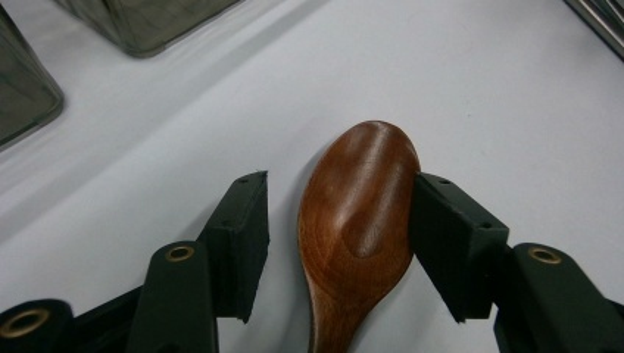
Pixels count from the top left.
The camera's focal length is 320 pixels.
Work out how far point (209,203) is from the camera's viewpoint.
11.5 centimeters
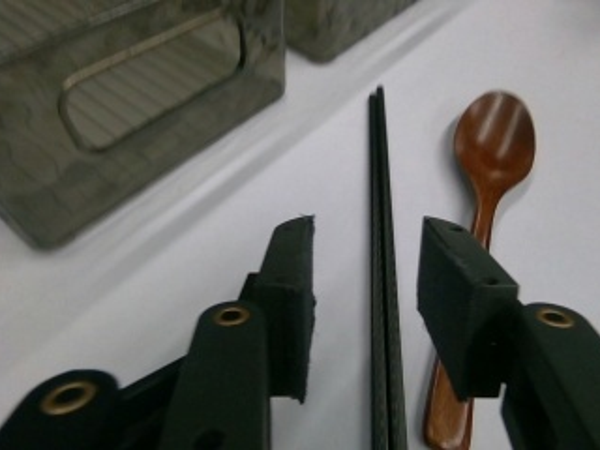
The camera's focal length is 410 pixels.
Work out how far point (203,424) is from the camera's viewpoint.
4.9 centimeters
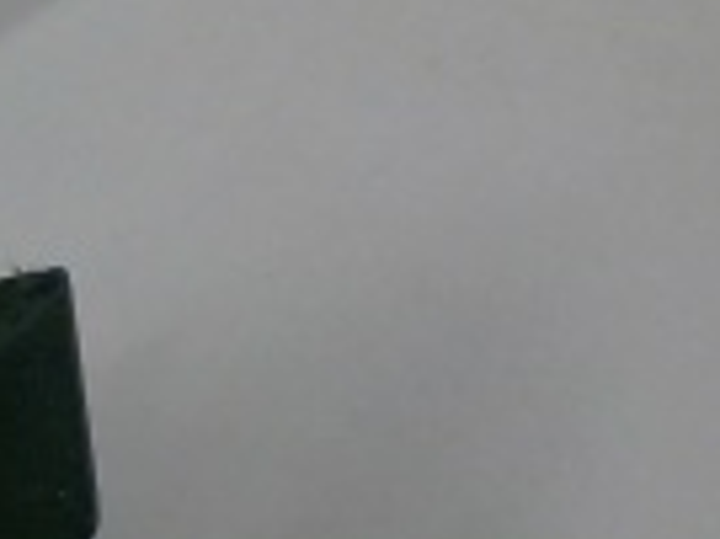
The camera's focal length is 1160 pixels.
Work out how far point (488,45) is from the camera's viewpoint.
20.0 centimeters
